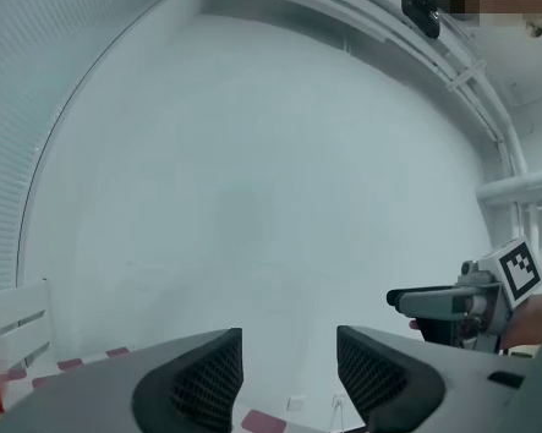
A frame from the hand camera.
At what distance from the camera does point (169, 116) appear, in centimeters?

Approx. 76 cm

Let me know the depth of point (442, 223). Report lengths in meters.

Approx. 0.95 m

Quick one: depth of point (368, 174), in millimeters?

Approx. 882 mm

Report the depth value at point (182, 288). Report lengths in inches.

Approx. 26 in

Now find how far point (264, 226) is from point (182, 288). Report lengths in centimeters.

Approx. 40 cm

